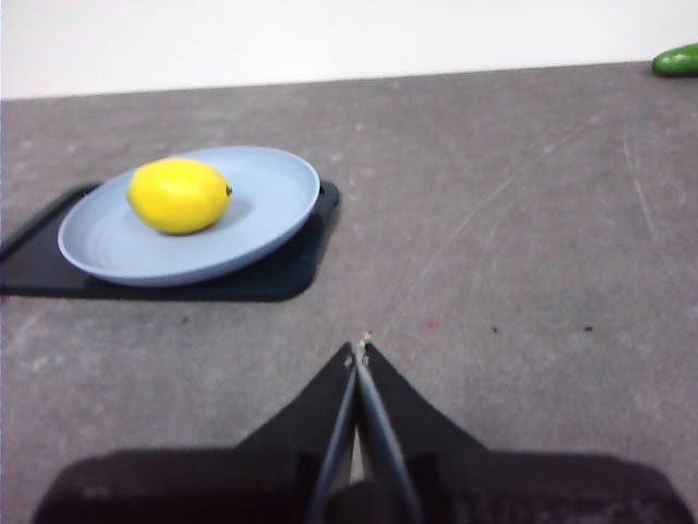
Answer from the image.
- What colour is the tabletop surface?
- The tabletop is a greyish brown.
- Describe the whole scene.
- A yellow lemon sits on a pale blue plate, which rests on a flat black tray on the left of a scuffed grey-brown table. A green object, partly cut off by the edge of the photo, lies at the far right. The gripper's dark fingers reach in from the bottom, and a plain white background is visible behind the table.
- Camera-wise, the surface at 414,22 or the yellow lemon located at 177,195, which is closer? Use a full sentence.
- Measured from the camera, the closer of the surface at 414,22 and the yellow lemon located at 177,195 is the yellow lemon located at 177,195.
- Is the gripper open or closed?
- It looks closed.
